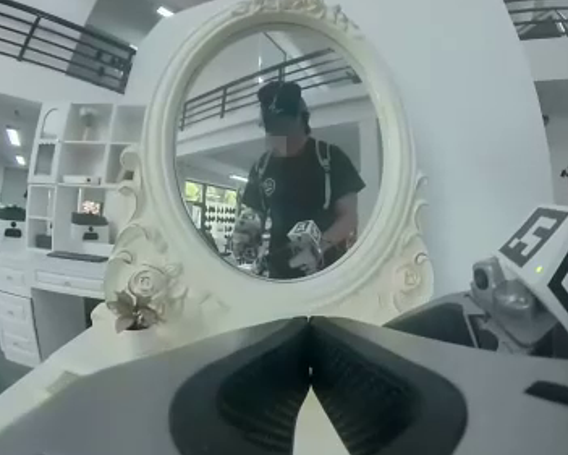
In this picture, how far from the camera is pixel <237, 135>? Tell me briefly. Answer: Roughly 49.1 centimetres.
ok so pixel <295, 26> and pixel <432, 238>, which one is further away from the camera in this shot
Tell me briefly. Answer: It's pixel <432, 238>.
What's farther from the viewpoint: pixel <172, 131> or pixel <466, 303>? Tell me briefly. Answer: My answer is pixel <172, 131>.
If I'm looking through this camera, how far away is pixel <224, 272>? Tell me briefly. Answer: Roughly 43.0 centimetres.
